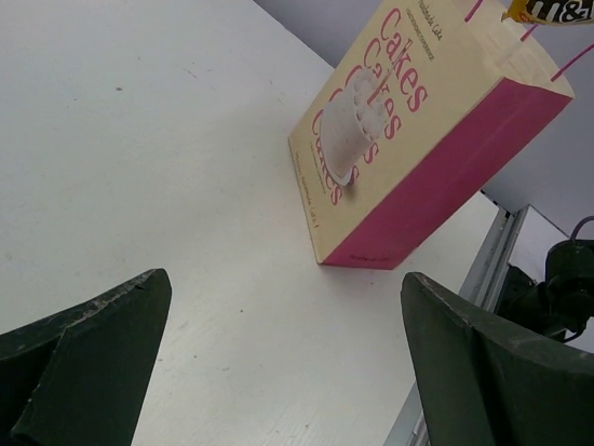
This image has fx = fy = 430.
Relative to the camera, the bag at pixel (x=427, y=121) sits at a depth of 35.2 cm.
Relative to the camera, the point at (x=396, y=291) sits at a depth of 51.3 cm.
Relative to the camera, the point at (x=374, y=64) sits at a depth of 44.0 cm.
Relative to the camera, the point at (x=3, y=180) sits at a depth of 38.5 cm.
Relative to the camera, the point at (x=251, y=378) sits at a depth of 37.4 cm.
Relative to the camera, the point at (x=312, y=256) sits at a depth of 48.9 cm.
